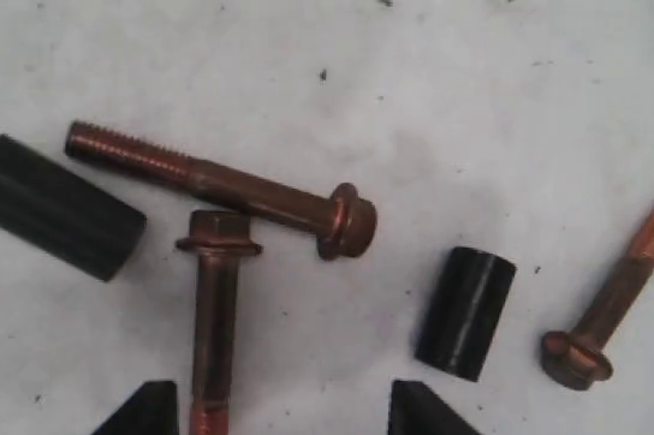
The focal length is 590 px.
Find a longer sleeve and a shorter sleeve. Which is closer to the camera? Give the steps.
Longer sleeve: at (49, 207), depth ≈ 12.2 cm
Shorter sleeve: at (467, 311), depth ≈ 15.8 cm
Depths: 12.2 < 15.8
Closer: longer sleeve
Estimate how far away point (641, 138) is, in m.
0.193
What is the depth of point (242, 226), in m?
0.139
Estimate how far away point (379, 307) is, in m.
0.166
